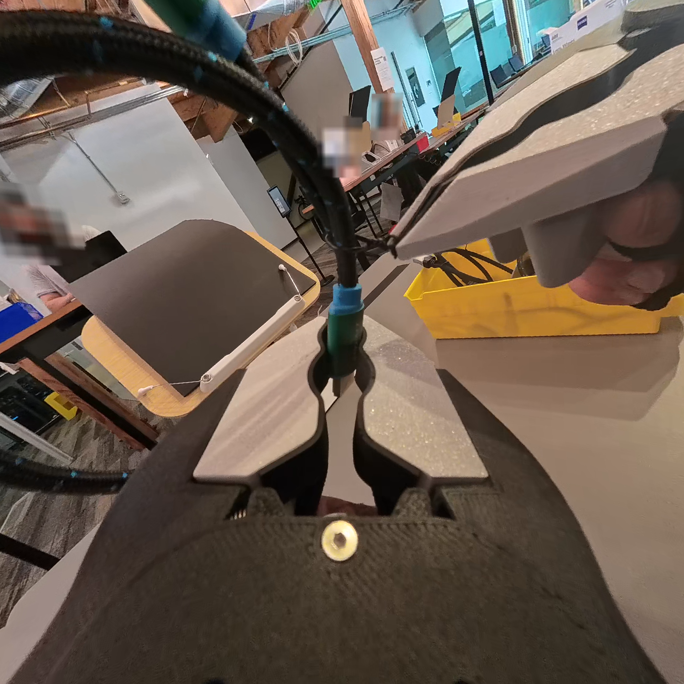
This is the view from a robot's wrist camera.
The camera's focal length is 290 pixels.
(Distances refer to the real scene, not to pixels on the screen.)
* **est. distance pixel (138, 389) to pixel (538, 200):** 47.8 cm
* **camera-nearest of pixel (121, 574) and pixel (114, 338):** pixel (121, 574)
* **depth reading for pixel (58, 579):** 51.9 cm
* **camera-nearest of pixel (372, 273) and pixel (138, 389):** pixel (138, 389)
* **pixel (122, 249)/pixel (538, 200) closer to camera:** pixel (538, 200)
